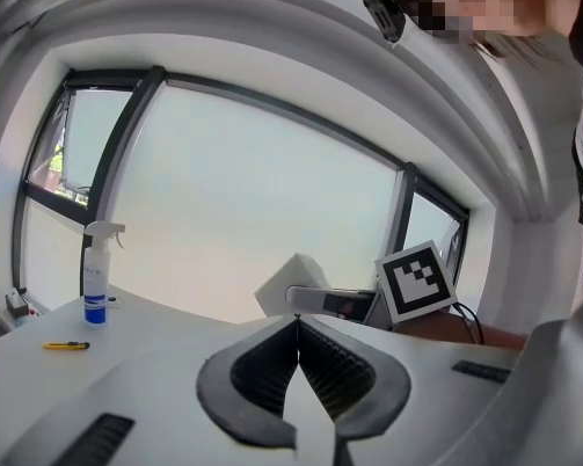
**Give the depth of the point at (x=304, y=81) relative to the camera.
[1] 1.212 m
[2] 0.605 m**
[2]

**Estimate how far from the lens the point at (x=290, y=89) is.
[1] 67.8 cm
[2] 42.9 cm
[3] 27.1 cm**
[1]

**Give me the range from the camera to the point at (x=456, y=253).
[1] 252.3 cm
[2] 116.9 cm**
[2]

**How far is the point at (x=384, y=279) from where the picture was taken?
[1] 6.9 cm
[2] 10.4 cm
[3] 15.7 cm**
[3]

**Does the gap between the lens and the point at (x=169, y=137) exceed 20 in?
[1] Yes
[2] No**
[1]

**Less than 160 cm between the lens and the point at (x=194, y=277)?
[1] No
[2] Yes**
[2]

